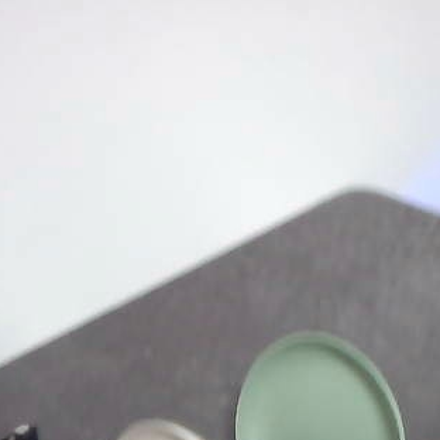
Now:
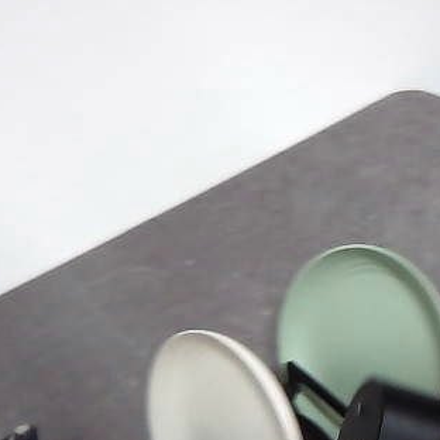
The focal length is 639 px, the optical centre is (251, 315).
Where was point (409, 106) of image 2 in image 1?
[358, 201]
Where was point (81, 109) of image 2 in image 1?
[43, 206]
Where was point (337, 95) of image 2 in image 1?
[290, 192]
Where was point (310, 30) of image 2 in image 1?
[263, 134]
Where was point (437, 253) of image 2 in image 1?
[387, 340]
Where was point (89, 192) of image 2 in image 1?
[49, 284]
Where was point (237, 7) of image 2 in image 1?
[194, 115]
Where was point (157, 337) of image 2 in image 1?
[114, 428]
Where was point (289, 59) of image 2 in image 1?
[244, 161]
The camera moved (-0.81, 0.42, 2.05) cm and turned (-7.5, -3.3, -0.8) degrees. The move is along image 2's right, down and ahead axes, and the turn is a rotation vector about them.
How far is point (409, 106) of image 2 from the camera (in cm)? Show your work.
Match in image 1: (358, 201)
Lens distortion: small
Without the rotation = (358, 201) rotated by (7.5, 3.3, 0.8) degrees = (403, 112)
Disparity in x = 403 − 409 = -6 px, too small to triangulate
Depth by eye ≈ 116.1 cm
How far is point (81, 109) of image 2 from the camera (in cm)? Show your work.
Match in image 1: (43, 206)
Lens distortion: small
Without the rotation = (43, 206) rotated by (7.5, 3.3, 0.8) degrees = (79, 117)
Disparity in y = 117 − 109 = 8 px, too small to triangulate
Depth by eye ≈ 82.3 cm
